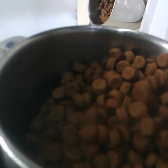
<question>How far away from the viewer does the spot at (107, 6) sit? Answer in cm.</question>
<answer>About 36.8 centimeters.</answer>
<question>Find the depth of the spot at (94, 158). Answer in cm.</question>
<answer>About 7.2 centimeters.</answer>
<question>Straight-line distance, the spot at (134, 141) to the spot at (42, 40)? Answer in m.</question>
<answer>About 0.060 meters.</answer>
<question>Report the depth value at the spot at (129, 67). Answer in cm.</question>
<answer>About 10.5 centimeters.</answer>
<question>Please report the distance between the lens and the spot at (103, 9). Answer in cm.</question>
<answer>About 38.0 centimeters.</answer>
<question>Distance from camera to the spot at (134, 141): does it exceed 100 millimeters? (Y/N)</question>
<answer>N.</answer>
